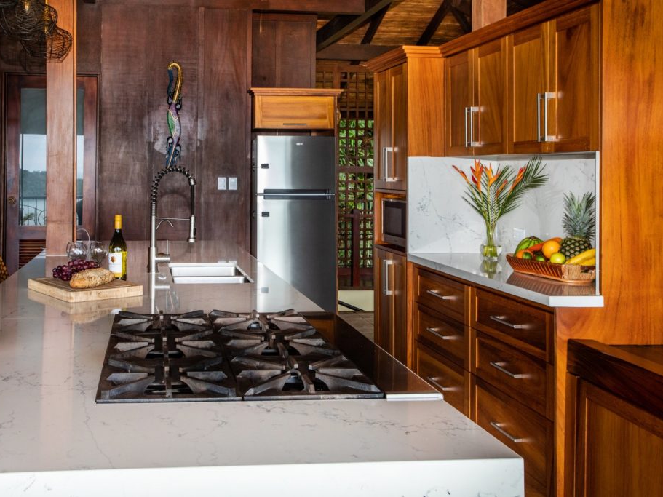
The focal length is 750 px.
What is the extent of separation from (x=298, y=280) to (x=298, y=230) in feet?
1.34

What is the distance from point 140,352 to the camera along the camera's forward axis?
1517mm

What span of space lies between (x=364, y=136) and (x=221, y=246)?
16.7 feet

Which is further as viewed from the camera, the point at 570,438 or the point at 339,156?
the point at 339,156

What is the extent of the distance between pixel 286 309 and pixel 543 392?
108 centimetres

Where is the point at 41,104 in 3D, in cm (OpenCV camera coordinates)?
(-243, -121, 629)

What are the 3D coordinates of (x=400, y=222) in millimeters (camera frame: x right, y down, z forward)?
(393, -149, 4297)

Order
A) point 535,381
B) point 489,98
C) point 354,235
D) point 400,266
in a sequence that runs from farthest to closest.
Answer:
point 354,235, point 400,266, point 489,98, point 535,381

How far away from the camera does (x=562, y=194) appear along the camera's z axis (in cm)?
357

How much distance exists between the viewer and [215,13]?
6090mm

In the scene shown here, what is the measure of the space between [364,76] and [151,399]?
8.72 m

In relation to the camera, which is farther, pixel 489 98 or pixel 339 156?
pixel 339 156

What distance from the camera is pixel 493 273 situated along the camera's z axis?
3.28m

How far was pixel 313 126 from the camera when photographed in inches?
236

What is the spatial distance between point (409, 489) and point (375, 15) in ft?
26.5

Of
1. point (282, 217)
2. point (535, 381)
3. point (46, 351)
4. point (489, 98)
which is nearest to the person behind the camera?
point (46, 351)

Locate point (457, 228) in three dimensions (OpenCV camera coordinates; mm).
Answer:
(693, -108, 4169)

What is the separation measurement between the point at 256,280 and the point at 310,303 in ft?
2.05

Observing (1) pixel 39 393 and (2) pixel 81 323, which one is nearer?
(1) pixel 39 393

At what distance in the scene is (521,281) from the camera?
3010 mm

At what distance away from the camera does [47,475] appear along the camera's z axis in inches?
36.0

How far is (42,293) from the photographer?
2.42m

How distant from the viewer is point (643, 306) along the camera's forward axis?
103 inches
